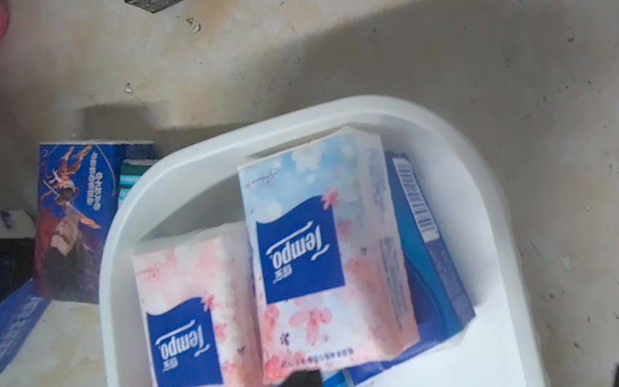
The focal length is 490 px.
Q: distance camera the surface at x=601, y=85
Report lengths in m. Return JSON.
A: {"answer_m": 0.177}
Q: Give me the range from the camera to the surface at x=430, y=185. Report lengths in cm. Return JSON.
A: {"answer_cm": 21.1}
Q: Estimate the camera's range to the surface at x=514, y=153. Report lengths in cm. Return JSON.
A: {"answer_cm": 19.8}
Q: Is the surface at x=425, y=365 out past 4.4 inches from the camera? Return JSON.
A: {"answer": true}
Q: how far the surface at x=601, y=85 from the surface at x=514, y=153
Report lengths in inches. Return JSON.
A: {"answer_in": 1.8}
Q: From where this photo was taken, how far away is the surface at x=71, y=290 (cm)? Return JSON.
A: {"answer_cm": 28.8}
